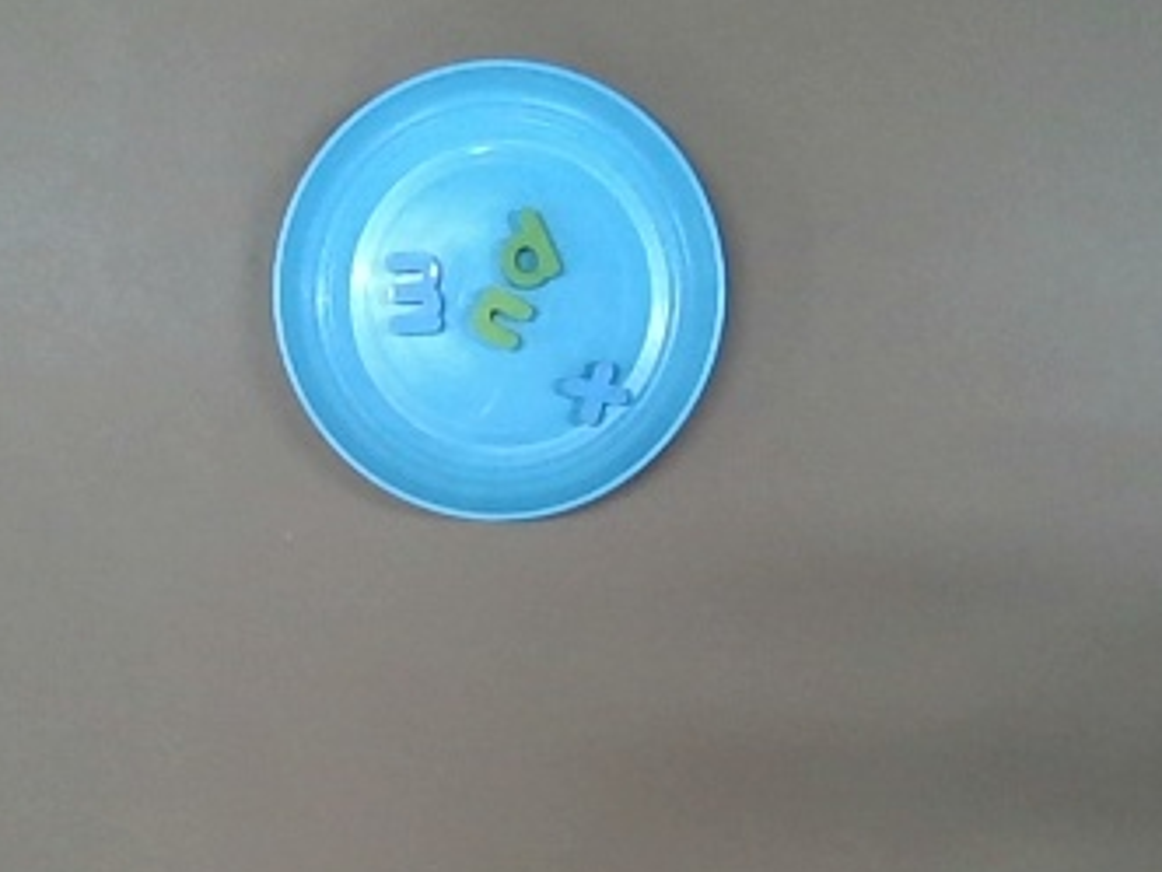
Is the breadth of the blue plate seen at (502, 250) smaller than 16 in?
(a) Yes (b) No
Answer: (a) Yes
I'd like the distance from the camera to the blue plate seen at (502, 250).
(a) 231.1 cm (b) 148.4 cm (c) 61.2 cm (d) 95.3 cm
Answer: (c) 61.2 cm
